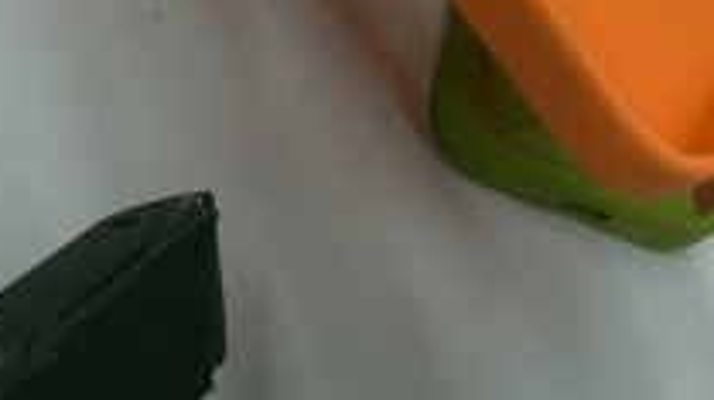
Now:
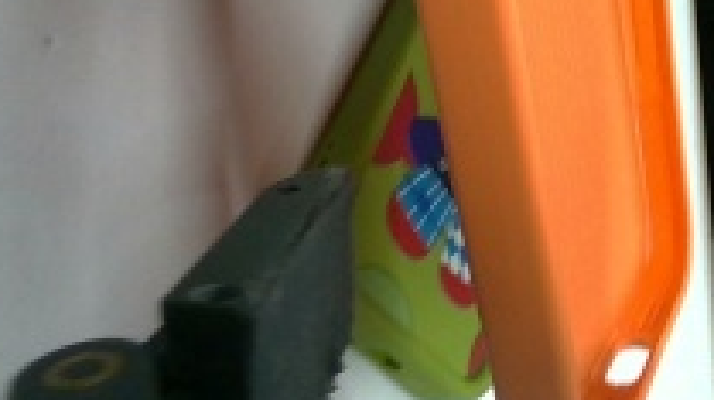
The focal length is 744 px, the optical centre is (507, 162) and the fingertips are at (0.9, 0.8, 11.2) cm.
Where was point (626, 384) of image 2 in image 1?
out of view
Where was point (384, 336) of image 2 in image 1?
[574, 188]
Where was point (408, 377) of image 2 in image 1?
[622, 227]
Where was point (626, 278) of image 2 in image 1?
out of view
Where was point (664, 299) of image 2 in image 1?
out of view
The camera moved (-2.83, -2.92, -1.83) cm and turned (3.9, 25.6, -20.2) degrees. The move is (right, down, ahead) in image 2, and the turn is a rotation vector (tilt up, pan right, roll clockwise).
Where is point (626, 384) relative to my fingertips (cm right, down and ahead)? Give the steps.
Match in image 1: out of view, so can't triangulate
Estimated depth ≈ 11.8 cm
Right of the camera = (x − centre x) × depth ÷ focal length = (626 − 507) × 11.8 ÷ 744 = 1.9 cm
Down from the camera = (y − centre y) × depth ÷ focal length = (384 − 162) × 11.8 ÷ 744 = 3.5 cm
From the fingertips = (right, down, depth) − fingertips = (1.9, 3.5, 11.8) − (0.9, 0.8, 11.2) = (1.0, 2.7, 0.6) cm
Between the fingers? no
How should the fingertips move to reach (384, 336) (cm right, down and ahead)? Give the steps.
Match in image 1: (574, 188)
Lens distortion: small
Corrected for the turn = (574, 188) rotated by (-3.9, -25.6, 20.2) degrees = (212, 203)
Shift in x = 212 − 384 = -172 px
Pixels from centre = 212 − 507 = -295 px
Depth = (focal length × move right − pixels from centre × move ahead) ÷ shift = (744 × (-2.83) − (-295) × (-1.83)) ÷ (-172) = (-2105.52 − 539.85) ÷ (-172) = -2645.37 ÷ (-172) = 15.4 cm
Right of the camera = (x − centre x) × depth ÷ focal length = (384 − 507) × 15.4 ÷ 744 = -2.5 cm
Down from the camera = (y − centre y) × depth ÷ focal length = (336 − 162) × 15.4 ÷ 744 = 3.6 cm
From the fingertips = (right, down, depth) − fingertips = (-2.5, 3.6, 15.4) − (0.9, 0.8, 11.2) = (-3.4, 2.8, 4.2) cm
Between the fingers? no
